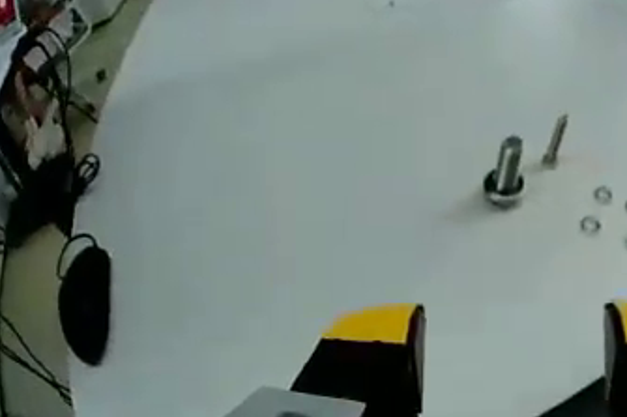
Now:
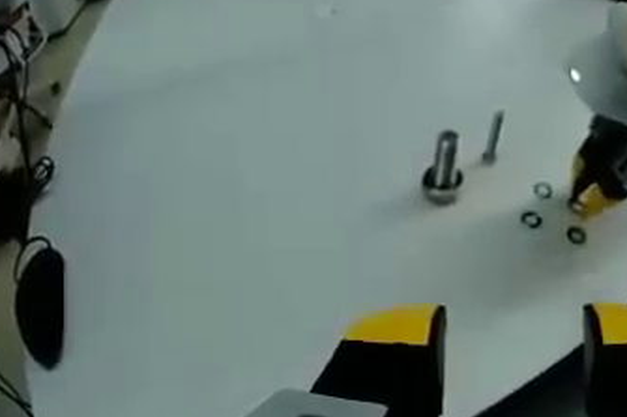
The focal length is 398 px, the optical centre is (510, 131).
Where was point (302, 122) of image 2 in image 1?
[360, 120]
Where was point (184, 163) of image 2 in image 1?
[238, 162]
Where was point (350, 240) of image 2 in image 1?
[410, 243]
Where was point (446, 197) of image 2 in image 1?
[507, 201]
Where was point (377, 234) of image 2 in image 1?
[437, 238]
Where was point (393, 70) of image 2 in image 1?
[452, 66]
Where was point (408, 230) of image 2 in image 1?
[469, 235]
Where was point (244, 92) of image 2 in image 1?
[299, 89]
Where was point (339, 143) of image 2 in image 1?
[398, 142]
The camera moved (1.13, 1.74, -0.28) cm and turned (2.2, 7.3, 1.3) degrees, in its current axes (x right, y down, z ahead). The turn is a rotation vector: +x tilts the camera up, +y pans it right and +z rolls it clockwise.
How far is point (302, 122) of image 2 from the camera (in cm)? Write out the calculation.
Same point in image 1: (360, 120)
Lens distortion: too large to triangulate
Depth by eye ≈ 38.1 cm
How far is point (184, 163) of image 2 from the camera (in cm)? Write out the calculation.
Same point in image 1: (238, 162)
Lens distortion: too large to triangulate
Depth by eye ≈ 29.5 cm
